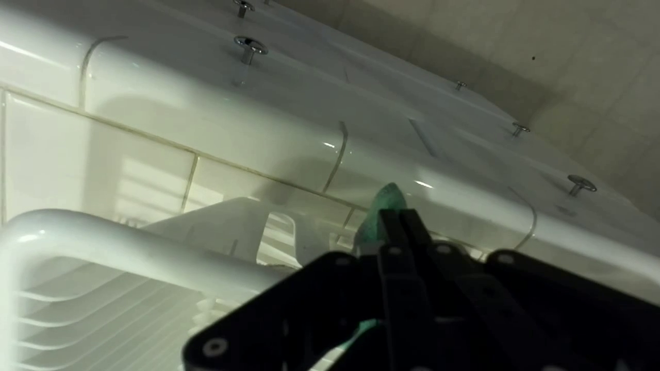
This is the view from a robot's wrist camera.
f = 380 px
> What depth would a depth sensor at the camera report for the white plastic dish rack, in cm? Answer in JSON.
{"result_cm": 15.8}
